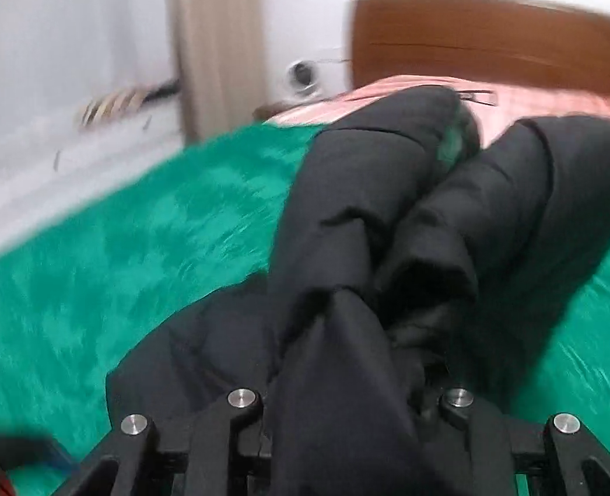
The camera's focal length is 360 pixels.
How far away from the viewer does point [526, 62] sit?
A. 107.1 inches B. 23.1 inches C. 49.8 inches
C.
Is point [79, 228] set back farther from the camera than point [121, 315]?
A. No B. Yes
B.
how far away is point [112, 239] from the camera in this shot
A. 70.3 inches B. 25.2 inches C. 49.9 inches D. 35.5 inches
B.
how far away is point [112, 239] from point [79, 228]
A. 12.7 inches B. 6.2 inches
B.
Need depth of point [119, 62] from the camera.
A. 36.9 inches B. 54.8 inches C. 81.2 inches
C.
Calculate the distance from point [119, 62] to point [133, 278].
A. 47.3 inches B. 91.1 inches
B.
